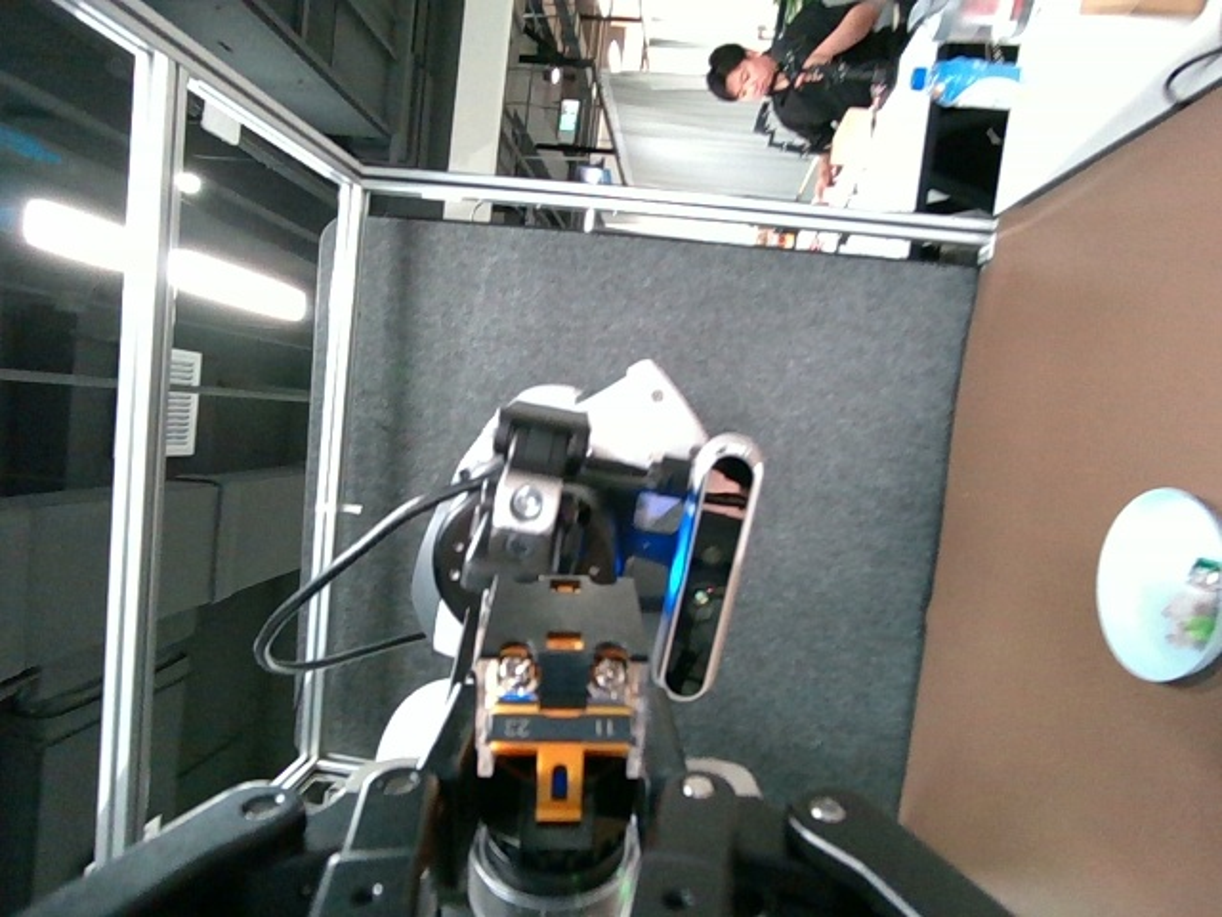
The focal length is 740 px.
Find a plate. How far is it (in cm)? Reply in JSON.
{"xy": [1159, 558], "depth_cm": 71.7}
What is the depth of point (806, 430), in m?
1.427
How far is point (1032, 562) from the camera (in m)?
1.006
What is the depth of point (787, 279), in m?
1.416
